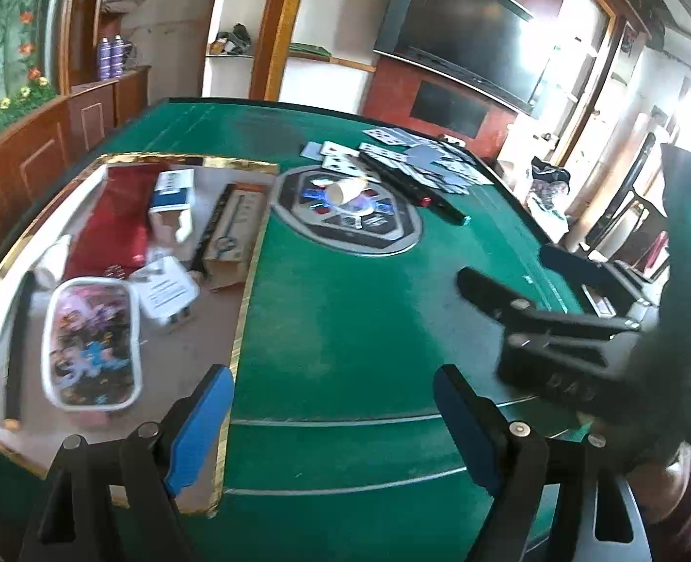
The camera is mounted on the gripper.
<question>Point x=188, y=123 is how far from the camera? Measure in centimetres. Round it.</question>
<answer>44 cm.</answer>
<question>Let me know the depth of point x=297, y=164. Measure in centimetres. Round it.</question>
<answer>40 cm.</answer>
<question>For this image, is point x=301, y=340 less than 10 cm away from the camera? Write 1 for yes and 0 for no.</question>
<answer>0</answer>
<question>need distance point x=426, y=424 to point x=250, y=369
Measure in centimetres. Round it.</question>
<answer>13 cm.</answer>
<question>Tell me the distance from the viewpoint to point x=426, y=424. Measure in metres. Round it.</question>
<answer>0.19 m.</answer>
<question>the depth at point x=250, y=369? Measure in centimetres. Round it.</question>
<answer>19 cm.</answer>
